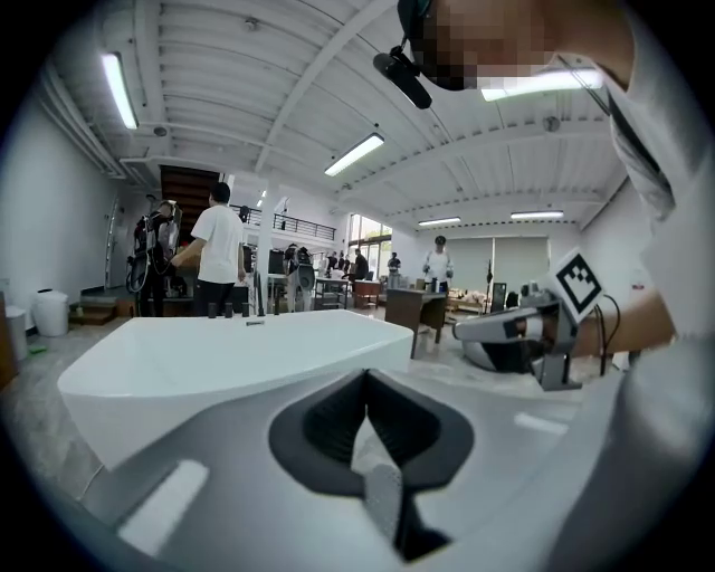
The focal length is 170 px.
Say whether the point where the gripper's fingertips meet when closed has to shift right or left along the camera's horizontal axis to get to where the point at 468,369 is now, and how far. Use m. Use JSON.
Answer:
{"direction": "right", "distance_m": 1.092}

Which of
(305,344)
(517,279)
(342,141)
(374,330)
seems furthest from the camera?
(517,279)

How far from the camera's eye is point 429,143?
1.88 meters

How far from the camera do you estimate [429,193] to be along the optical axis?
10.888 ft

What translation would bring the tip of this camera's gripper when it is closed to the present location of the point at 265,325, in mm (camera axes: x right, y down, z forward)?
(-524, 168, 707)

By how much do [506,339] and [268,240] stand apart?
133.76 inches

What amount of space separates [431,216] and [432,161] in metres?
2.15

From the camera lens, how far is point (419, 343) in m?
2.21

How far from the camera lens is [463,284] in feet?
16.01

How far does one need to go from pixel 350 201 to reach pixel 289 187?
148.0cm

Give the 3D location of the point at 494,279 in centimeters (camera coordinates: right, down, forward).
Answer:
(396.6, -13.6, 431.3)

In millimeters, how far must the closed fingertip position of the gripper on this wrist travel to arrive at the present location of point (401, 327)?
928

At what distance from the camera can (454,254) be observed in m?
4.92

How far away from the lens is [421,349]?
200.5 cm

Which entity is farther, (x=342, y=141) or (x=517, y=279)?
(x=517, y=279)

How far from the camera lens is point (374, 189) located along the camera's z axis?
11.204 ft

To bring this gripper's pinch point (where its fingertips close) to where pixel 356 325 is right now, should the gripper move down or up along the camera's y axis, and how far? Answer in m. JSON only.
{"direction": "down", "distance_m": 0.189}

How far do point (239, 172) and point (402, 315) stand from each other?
3553 millimetres

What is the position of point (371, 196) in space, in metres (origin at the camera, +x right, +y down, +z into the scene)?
(0.223, -2.092, 3.721)

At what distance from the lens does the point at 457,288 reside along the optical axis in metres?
5.02

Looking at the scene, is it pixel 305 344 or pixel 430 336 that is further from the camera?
pixel 430 336

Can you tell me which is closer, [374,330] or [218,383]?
[218,383]

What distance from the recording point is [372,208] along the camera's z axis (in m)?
4.33

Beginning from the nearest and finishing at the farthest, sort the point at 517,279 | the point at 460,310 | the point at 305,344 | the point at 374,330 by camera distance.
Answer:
the point at 305,344
the point at 374,330
the point at 517,279
the point at 460,310

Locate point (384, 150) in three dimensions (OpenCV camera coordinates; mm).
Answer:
(346, -2037, 2154)

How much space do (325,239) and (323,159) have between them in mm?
3311

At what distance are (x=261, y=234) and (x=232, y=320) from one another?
2494mm
